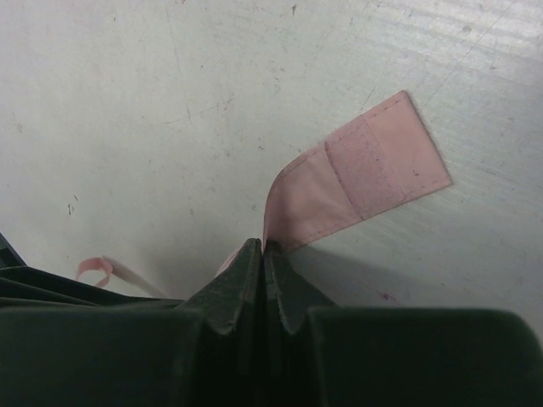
I want to know how far the point at <145, 66> is from the camera.
A: 8.5 centimetres
B: 17.5 centimetres
Answer: B
Depth of the point at <263, 85> from the viewer?
A: 13.7 centimetres
B: 24.6 centimetres
Answer: A
dist the point at <19, 108> to the point at <263, 85>?
A: 23.4 centimetres
B: 33.4 centimetres
Answer: A
From the camera, how far is the point at <330, 208>?
A: 18.5 centimetres
B: 26.1 centimetres
C: 9.3 centimetres
D: 13.1 centimetres
Answer: D
hey which is further back, the point at <439, 272> or the point at <19, 108>
A: the point at <439, 272>
B: the point at <19, 108>
Answer: B
